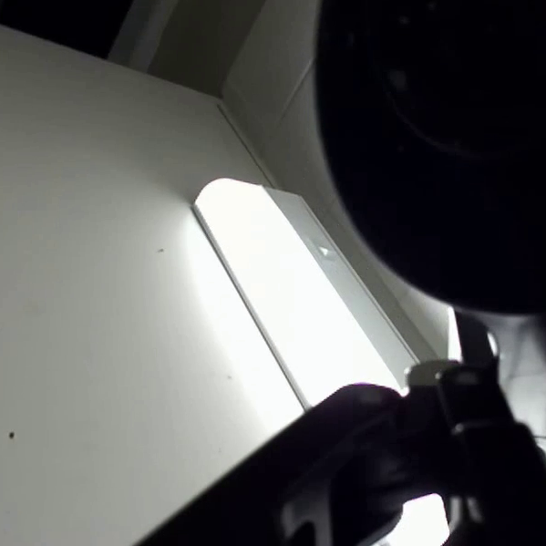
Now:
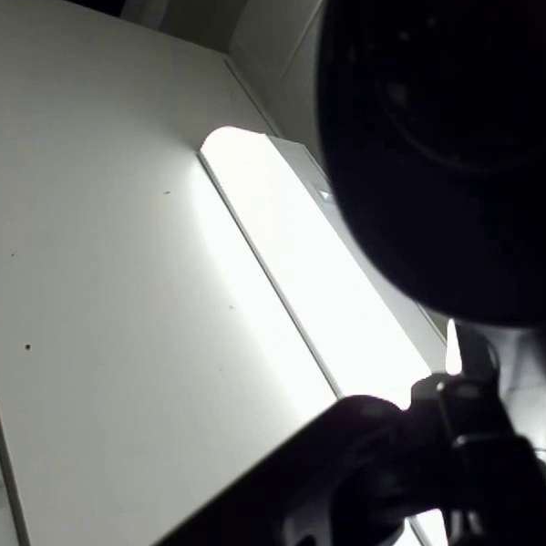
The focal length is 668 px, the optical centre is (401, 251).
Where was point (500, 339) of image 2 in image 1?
moved
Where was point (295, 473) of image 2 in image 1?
on the gripper
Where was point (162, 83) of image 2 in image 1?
[155, 132]
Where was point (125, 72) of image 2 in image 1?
[117, 121]
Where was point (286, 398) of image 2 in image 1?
hidden
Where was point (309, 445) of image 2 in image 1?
on the gripper
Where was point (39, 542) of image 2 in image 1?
out of view
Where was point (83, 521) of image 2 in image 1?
out of view
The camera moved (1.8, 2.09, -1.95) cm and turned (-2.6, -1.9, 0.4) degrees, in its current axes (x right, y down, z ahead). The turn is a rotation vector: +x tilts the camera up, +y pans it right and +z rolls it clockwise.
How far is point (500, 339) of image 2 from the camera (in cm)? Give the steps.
In image 1: it moved, so can't triangulate
Depth by eye ≈ 12.8 cm
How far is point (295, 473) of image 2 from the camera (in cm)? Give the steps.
In image 1: it moves with the camera, so can't triangulate
Depth by eye ≈ 9.6 cm
